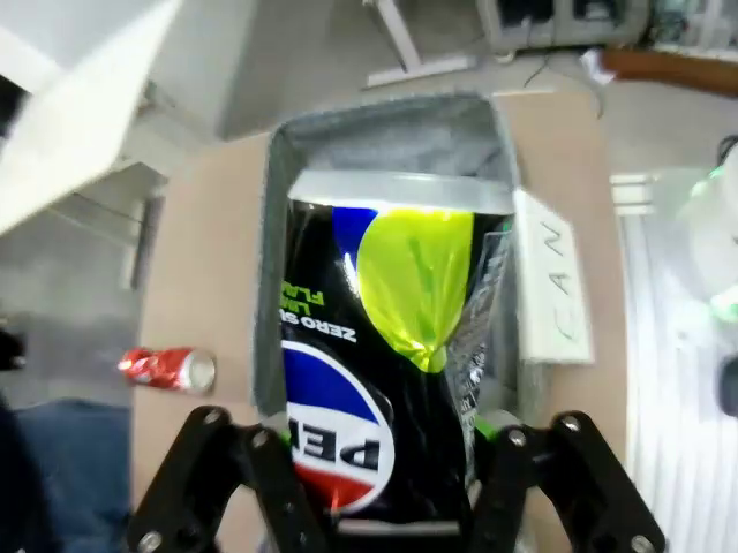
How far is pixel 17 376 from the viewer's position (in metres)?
2.160

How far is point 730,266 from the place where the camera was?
1.027ft

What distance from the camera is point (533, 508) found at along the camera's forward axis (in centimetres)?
31.2

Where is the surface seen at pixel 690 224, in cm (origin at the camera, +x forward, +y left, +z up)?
(39.2, -38.4, 7.0)

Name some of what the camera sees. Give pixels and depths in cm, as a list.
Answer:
- red can (170, 369): 43.9 cm
- grey basket (271, 219): 37.3 cm

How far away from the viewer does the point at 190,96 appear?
5.783 ft

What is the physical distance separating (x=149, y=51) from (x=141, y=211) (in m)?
1.241

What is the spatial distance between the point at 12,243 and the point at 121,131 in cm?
323.0

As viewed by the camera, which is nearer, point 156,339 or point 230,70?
point 156,339

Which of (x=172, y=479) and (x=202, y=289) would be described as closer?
(x=172, y=479)

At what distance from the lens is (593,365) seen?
0.330 meters

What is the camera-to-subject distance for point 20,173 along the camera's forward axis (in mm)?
1028

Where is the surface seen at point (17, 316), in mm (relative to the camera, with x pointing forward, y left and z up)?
(2320, 2612, -250)

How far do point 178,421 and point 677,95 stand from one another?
1706mm

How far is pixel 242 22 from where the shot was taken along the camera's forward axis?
79.24 inches

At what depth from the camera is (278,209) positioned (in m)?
0.386

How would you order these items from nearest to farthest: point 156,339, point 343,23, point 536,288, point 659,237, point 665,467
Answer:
point 536,288, point 665,467, point 659,237, point 156,339, point 343,23

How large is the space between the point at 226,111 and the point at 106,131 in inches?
47.32
